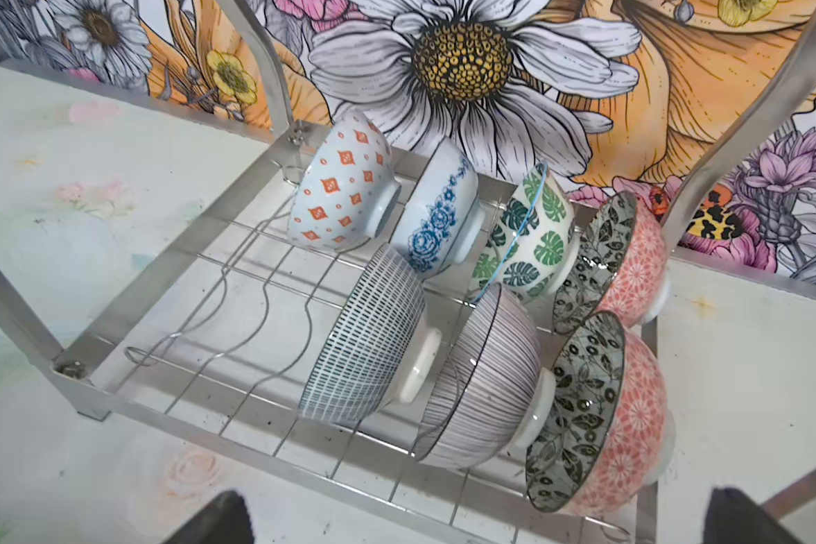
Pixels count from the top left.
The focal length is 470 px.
Does reaching the blue floral bowl at pixel (442, 218) mean moving the hand left or right? left
Could you estimate how far the blue floral bowl at pixel (442, 218) is from the camera (millimeters)? Just the number. 338
